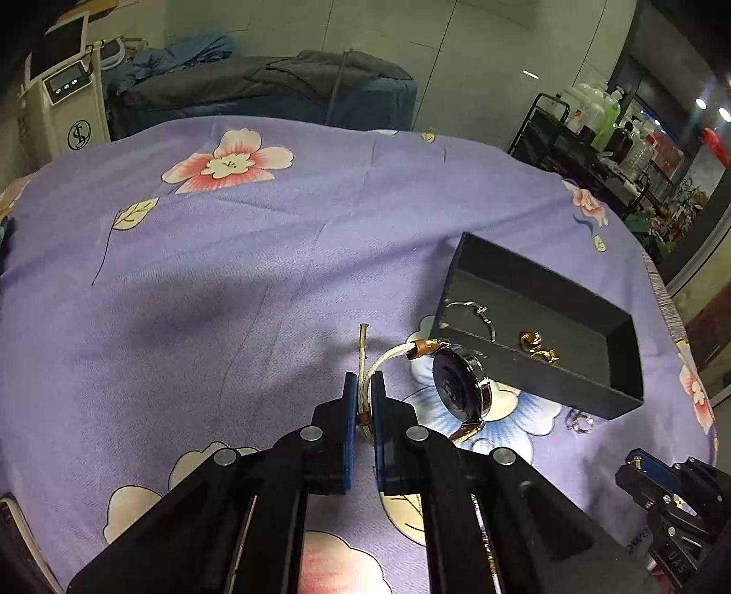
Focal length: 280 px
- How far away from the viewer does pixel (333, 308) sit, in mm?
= 198
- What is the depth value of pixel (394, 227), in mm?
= 217
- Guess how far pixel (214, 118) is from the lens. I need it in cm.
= 30.8
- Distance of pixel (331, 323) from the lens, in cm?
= 19.2
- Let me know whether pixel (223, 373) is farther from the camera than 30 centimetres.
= No
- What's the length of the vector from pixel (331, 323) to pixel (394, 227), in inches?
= 3.6
